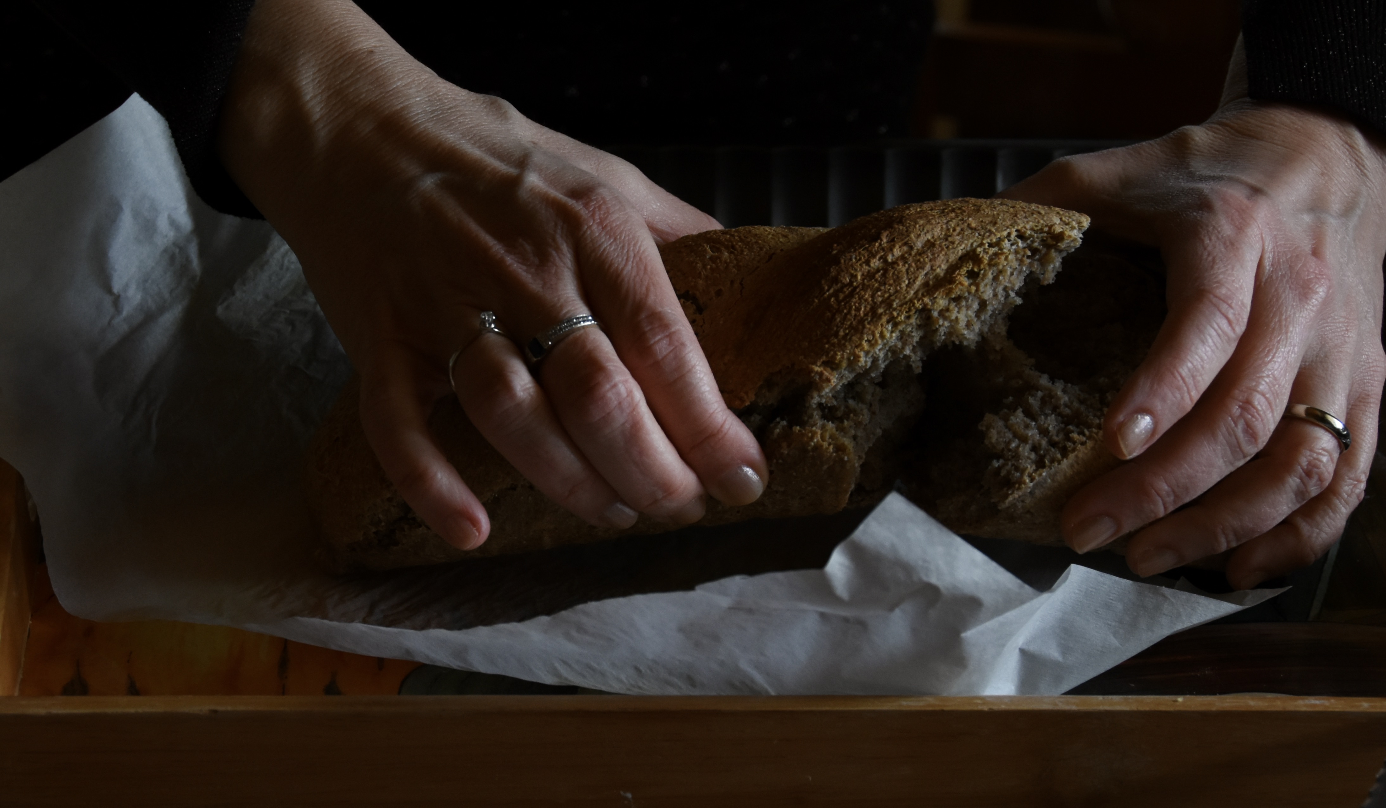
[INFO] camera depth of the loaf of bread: 50.2 centimeters
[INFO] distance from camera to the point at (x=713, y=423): 48.8 centimeters
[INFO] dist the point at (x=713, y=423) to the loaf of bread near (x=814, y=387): 3.6 centimeters
